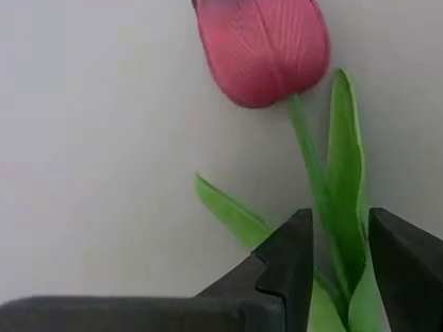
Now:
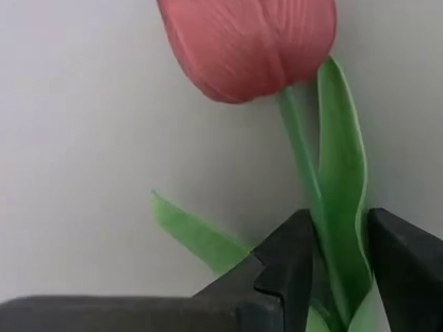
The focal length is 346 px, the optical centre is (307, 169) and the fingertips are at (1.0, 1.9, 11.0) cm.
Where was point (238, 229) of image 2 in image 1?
[262, 209]
